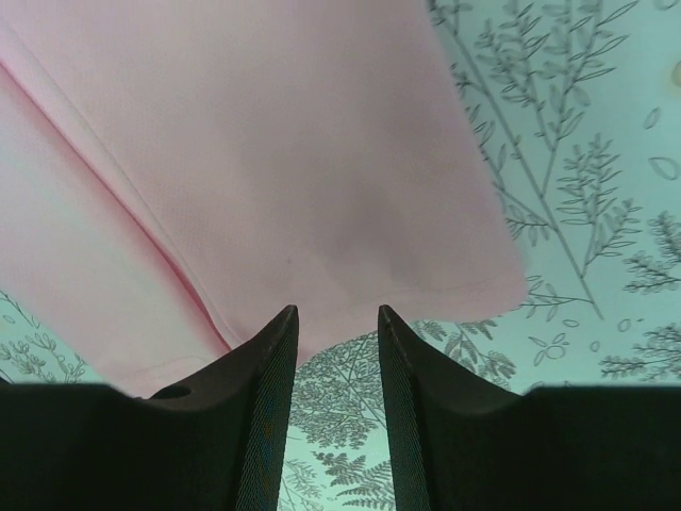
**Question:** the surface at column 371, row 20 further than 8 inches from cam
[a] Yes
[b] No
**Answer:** [b] No

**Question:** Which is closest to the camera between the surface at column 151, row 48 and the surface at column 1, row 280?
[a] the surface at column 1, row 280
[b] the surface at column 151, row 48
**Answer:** [b] the surface at column 151, row 48

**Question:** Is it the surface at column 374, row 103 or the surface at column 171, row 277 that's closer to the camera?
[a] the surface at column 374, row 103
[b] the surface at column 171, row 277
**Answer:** [a] the surface at column 374, row 103

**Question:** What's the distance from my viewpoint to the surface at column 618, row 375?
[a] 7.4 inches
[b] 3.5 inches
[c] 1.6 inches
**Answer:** [a] 7.4 inches

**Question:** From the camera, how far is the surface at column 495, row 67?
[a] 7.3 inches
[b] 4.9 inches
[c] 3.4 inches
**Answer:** [b] 4.9 inches

